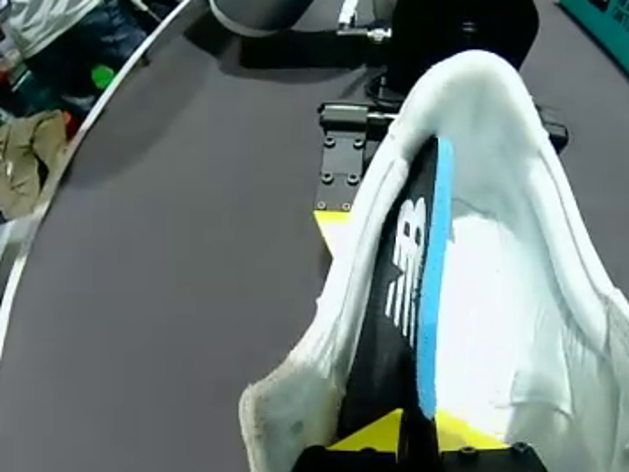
The spot at (467, 225) — depth (cm)? 14.7
closest to cam between the spot at (184, 280) and the spot at (255, 368)? spot at (255, 368)
How far away from the viewer does the spot at (576, 345) sit (cm)? 9.8
